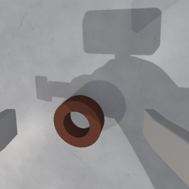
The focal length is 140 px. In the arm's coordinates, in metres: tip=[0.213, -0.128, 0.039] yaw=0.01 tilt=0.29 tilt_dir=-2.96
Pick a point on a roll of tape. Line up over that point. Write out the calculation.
Roll of tape: at (74, 131)
Spot straight below the gripper: (97, 98)
Gap right in the picture ≈ -0.025 m
Gap up in the picture ≈ -0.042 m
Picture right, in the arm's axes = (cos(yaw), sin(yaw)) = (cos(0.01), sin(0.01)) = (1.000, 0.010)
Picture up, in the arm's axes = (-sin(yaw), cos(yaw)) = (-0.010, 1.000)
Move = gap right × picture right + gap up × picture up = -0.025 × (1.000, 0.010) + (-0.042) × (-0.010, 1.000) = (-0.025, -0.042) m
Target = tip + move = (0.213, -0.128) + (-0.025, -0.042) = (0.188, -0.170) m
Distance to move = √((-0.025)² + (-0.042)²) = 0.049 m
Lined up to begin with (within 0.02 m)? 0.049 ≥ 0.02, so no
